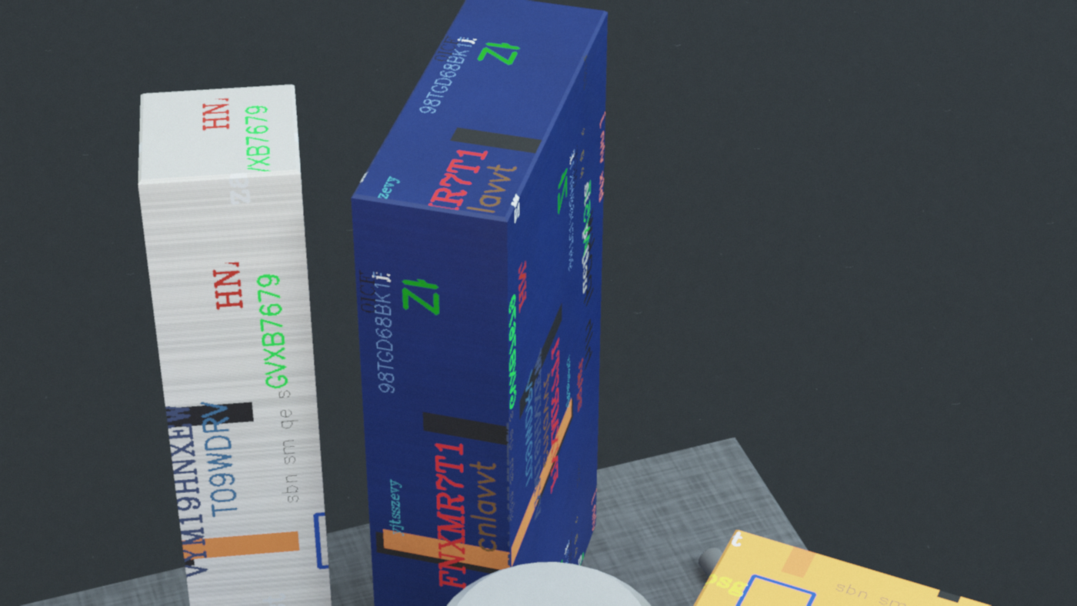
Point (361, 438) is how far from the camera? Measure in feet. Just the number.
7.2
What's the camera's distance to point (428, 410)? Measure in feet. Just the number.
2.0
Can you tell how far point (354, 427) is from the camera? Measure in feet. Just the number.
7.2
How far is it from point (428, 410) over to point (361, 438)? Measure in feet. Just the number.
5.2
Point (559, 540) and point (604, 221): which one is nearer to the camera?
point (559, 540)
